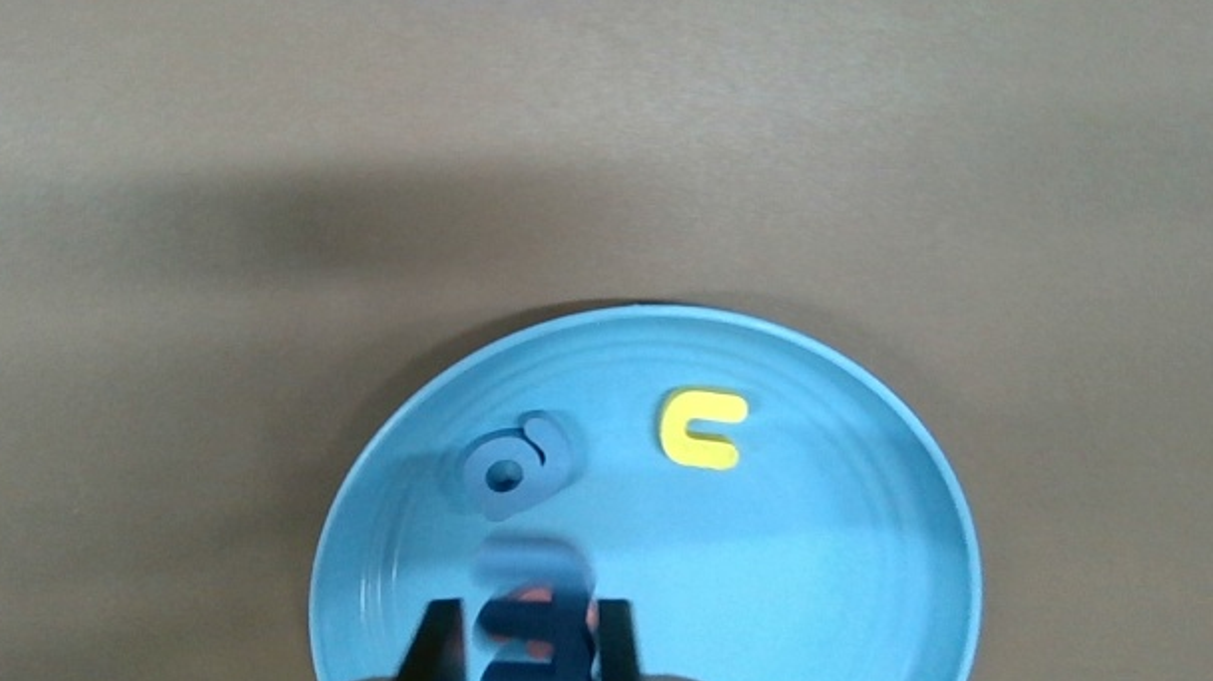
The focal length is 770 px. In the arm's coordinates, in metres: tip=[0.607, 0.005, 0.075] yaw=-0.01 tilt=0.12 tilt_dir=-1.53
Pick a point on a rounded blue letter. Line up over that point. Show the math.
Rounded blue letter: pixel (512, 462)
Spot straight below the gripper: (539, 510)
Offset right in the picture ≈ -0.008 m
Offset up in the picture ≈ 0.014 m
Picture right, in the arm's axes = (cos(yaw), sin(yaw)) = (cos(-0.01), sin(-0.01)) = (1.000, -0.010)
Picture up, in the arm's axes = (-sin(yaw), cos(yaw)) = (0.010, 1.000)
Move = offset right · picture right + offset up · picture up = -0.008 · (1.000, -0.010) + 0.014 · (0.010, 1.000) = (-0.008, 0.014) m
New position = tip + move = (0.607, 0.005) + (-0.008, 0.014) = (0.599, 0.019) m
Length of the move = √((-0.008)² + 0.014²) = 0.016 m
Already lined up (within 0.02 m)? 0.016 < 0.02, so yes
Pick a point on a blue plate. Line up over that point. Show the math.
Blue plate: pixel (835, 536)
Spot straight below the gripper: (539, 510)
Offset right in the picture ≈ 0.090 m
Offset up in the picture ≈ -0.013 m
Picture right, in the arm's axes = (cos(yaw), sin(yaw)) = (cos(-0.01), sin(-0.01)) = (1.000, -0.010)
Picture up, in the arm's axes = (-sin(yaw), cos(yaw)) = (0.010, 1.000)
Move = offset right · picture right + offset up · picture up = 0.090 · (1.000, -0.010) + (-0.013) · (0.010, 1.000) = (0.090, -0.014) m
New position = tip + move = (0.607, 0.005) + (0.090, -0.014) = (0.697, -0.009) m
Length of the move = √(0.090² + (-0.014)²) = 0.091 m
Already lined up (within 0.02 m)? 0.091 ≥ 0.02, so no
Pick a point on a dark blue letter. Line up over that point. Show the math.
Dark blue letter: pixel (532, 648)
Spot straight below the gripper: (539, 510)
Offset right in the picture ≈ -0.004 m
Offset up in the picture ≈ -0.044 m
Picture right, in the arm's axes = (cos(yaw), sin(yaw)) = (cos(-0.01), sin(-0.01)) = (1.000, -0.010)
Picture up, in the arm's axes = (-sin(yaw), cos(yaw)) = (0.010, 1.000)
Move = offset right · picture right + offset up · picture up = -0.004 · (1.000, -0.010) + (-0.044) · (0.010, 1.000) = (-0.004, -0.044) m
New position = tip + move = (0.607, 0.005) + (-0.004, -0.044) = (0.603, -0.039) m
Length of the move = √((-0.004)² + (-0.044)²) = 0.044 m
Already lined up (within 0.02 m)? 0.044 ≥ 0.02, so no
